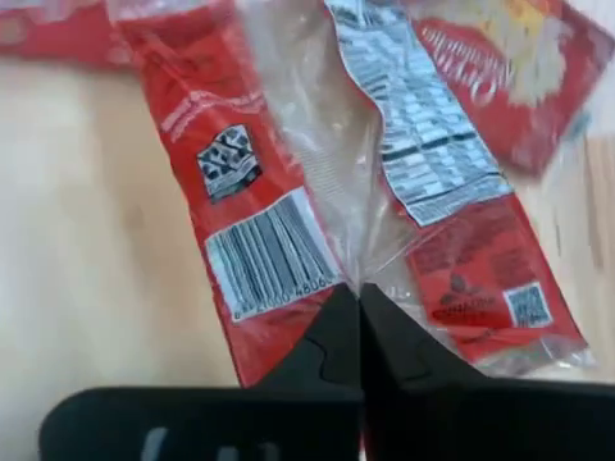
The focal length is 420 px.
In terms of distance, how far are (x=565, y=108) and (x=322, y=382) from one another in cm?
28.2

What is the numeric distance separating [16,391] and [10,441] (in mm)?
32

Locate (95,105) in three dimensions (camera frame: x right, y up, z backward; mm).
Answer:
(-126, 74, -246)

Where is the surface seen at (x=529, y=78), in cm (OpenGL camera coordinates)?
(13.7, 9.4, -25.7)

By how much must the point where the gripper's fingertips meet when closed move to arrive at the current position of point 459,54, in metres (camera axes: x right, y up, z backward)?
(0.080, 0.123, -0.138)

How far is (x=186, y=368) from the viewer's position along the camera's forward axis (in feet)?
0.882

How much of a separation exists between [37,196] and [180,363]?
5.30 inches

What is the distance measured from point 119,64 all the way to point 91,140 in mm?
48

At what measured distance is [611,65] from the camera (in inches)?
10.81

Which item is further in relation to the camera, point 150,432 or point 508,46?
point 508,46

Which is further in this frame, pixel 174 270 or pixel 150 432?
pixel 174 270

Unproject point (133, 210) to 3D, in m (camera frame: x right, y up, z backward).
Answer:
(-0.107, 0.012, -0.255)

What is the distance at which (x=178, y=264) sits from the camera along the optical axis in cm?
26.1

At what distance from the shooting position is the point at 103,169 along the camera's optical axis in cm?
25.0

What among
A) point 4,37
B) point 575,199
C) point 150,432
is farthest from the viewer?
point 575,199

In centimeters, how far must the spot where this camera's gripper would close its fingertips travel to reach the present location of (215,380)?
19.4

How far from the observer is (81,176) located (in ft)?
0.816

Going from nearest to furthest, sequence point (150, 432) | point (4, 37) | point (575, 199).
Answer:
point (150, 432)
point (4, 37)
point (575, 199)

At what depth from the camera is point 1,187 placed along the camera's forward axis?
0.803 ft

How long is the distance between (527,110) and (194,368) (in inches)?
10.52

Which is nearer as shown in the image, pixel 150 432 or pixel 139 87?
pixel 150 432

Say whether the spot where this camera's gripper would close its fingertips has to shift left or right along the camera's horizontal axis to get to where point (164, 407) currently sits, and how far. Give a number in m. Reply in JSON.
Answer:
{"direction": "left", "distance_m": 0.022}

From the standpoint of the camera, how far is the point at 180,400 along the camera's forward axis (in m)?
0.035

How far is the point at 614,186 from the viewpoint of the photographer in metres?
0.286

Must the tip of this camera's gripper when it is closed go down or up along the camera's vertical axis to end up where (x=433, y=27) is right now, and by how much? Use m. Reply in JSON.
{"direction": "up", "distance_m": 0.138}

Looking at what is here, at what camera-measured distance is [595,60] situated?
267 mm

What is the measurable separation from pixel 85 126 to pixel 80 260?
0.082 m
